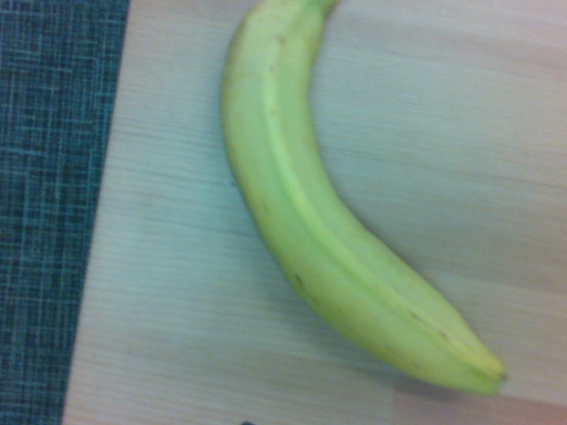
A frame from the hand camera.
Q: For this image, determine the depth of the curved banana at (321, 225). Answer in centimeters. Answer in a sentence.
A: The range from the camera to the curved banana at (321, 225) is 25 centimeters.
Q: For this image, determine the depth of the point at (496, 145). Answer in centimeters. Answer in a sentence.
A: The range from the camera to the point at (496, 145) is 28 centimeters.
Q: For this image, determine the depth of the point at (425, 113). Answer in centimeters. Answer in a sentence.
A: The range from the camera to the point at (425, 113) is 28 centimeters.
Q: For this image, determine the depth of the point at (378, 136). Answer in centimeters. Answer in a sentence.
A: The range from the camera to the point at (378, 136) is 28 centimeters.
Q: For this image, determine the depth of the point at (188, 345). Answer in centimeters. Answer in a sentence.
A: The range from the camera to the point at (188, 345) is 27 centimeters.
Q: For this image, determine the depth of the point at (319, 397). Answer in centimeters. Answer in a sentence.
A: The range from the camera to the point at (319, 397) is 27 centimeters.
